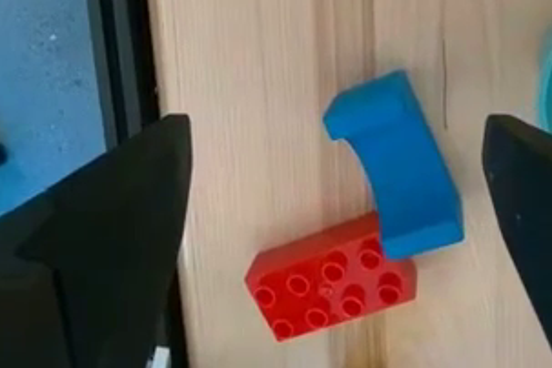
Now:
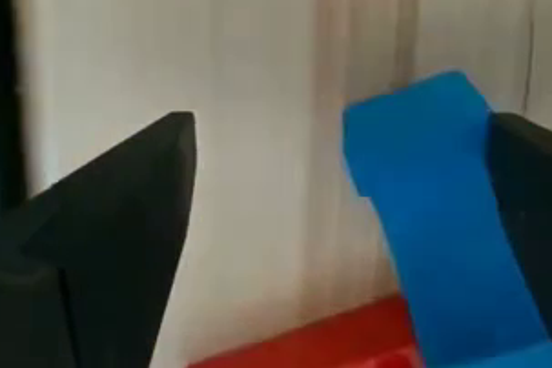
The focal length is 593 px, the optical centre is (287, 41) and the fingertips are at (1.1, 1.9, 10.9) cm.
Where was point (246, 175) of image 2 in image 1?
[283, 137]
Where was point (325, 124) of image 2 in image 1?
[325, 106]
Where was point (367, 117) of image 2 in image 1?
[349, 99]
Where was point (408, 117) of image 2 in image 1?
[367, 97]
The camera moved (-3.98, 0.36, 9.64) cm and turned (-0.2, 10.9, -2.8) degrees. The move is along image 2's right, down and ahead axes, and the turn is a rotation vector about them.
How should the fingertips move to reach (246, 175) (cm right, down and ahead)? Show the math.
In image 1: (283, 137)
Lens distortion: small
Corrected for the turn = (283, 137) rotated by (0.2, -10.9, 2.8) degrees = (164, 134)
Disparity in x = 164 - 246 = -82 px
Pixels from centre = 164 - 287 = -123 px
Depth = (focal length * move right - pixels from centre * move ahead) / disparity = (593 * (-3.98) - (-123) * 9.64) / (-82) = (-2360.14 - (-1185.72)) / (-82) = -1174.42 / (-82) = 14.3 cm
Right of the camera = (x - centre x) * depth / focal length = (246 - 287) * 14.3 / 593 = -1.0 cm
Down from the camera = (y - centre y) * depth / focal length = (175 - 41) * 14.3 / 593 = 3.2 cm
From the fingertips = (right, down, depth) - fingertips = (-1.0, 3.2, 14.3) - (1.1, 1.9, 10.9) = (-2.1, 1.3, 3.4) cm
If I closed now, would that point be between the fingertips? no
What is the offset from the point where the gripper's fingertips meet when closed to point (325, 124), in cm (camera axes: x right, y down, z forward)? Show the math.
In image 1: (325, 106)
Lens distortion: small
Corrected for the turn = (325, 106) rotated by (0.2, -10.9, 2.8) degrees = (209, 103)
Disparity in x = 209 - 325 = -116 px
Pixels from centre = 209 - 287 = -78 px
Depth = (focal length * move right - pixels from centre * move ahead) / disparity = (593 * (-3.98) - (-78) * 9.64) / (-116) = (-2360.14 - (-751.92)) / (-116) = -1608.22 / (-116) = 13.9 cm
Right of the camera = (x - centre x) * depth / focal length = (325 - 287) * 13.9 / 593 = 0.9 cm
Down from the camera = (y - centre y) * depth / focal length = (124 - 41) * 13.9 / 593 = 1.9 cm
From the fingertips = (right, down, depth) - fingertips = (0.9, 1.9, 13.9) - (1.1, 1.9, 10.9) = (-0.2, 0.0, 3.0) cm
If I closed now, would that point be between the fingertips? no
